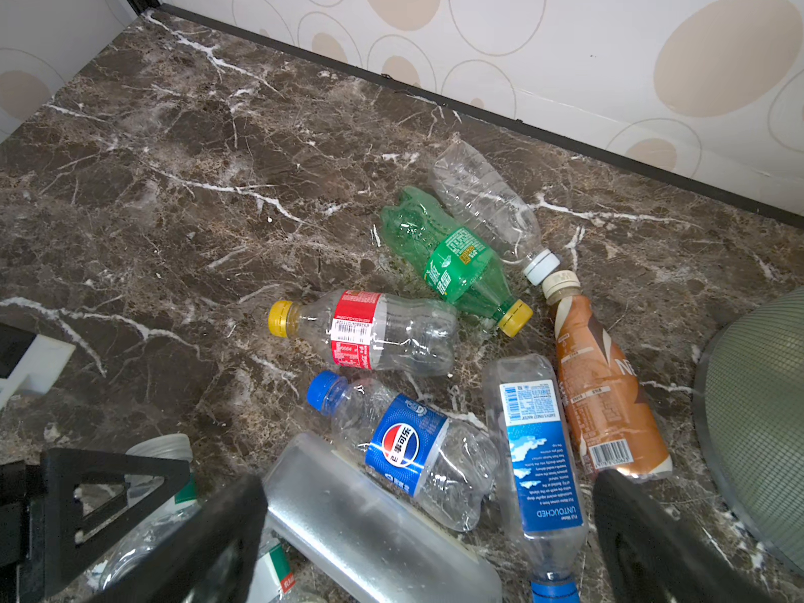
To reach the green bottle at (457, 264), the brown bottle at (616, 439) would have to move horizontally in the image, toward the left.
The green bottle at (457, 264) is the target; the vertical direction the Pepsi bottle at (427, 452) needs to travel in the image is up.
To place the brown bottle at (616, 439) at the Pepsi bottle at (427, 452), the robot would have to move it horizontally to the left in the image.
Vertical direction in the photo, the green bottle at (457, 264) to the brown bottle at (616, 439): down.
